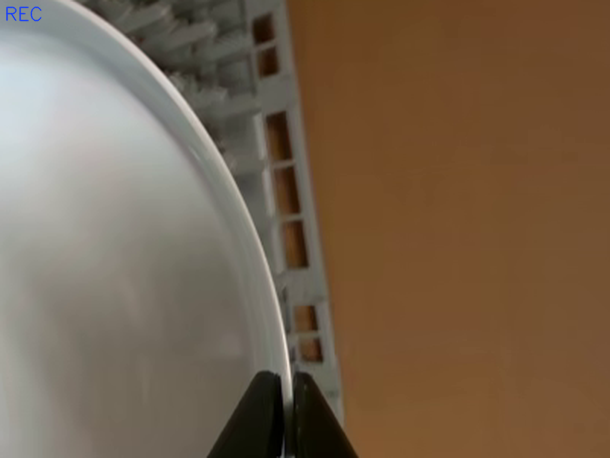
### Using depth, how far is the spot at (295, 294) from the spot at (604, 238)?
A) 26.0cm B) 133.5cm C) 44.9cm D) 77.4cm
A) 26.0cm

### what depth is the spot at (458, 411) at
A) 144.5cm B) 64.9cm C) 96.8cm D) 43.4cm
D) 43.4cm

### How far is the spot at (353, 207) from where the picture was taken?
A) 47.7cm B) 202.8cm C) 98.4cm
A) 47.7cm

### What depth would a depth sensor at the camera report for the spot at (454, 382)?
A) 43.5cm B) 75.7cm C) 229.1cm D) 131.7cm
A) 43.5cm

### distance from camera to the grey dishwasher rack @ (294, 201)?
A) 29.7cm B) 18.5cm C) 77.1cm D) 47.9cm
D) 47.9cm

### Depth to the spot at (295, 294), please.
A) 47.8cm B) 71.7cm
A) 47.8cm

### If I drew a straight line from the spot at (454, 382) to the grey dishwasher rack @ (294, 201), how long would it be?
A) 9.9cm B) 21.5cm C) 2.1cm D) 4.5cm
B) 21.5cm

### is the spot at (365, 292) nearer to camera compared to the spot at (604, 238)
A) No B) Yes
A) No

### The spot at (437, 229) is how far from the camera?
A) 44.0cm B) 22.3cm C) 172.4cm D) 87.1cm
A) 44.0cm

